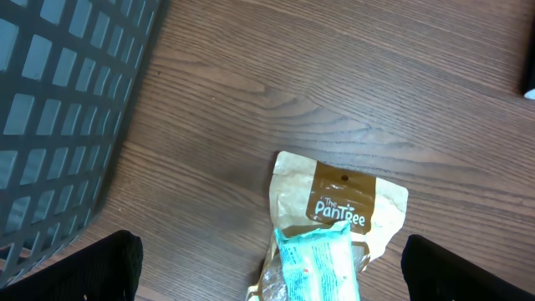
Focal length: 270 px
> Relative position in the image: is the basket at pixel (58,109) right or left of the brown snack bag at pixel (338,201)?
left
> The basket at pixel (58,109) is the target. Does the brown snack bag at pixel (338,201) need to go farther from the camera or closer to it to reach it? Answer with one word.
closer
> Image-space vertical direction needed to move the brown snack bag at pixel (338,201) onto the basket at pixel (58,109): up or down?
up
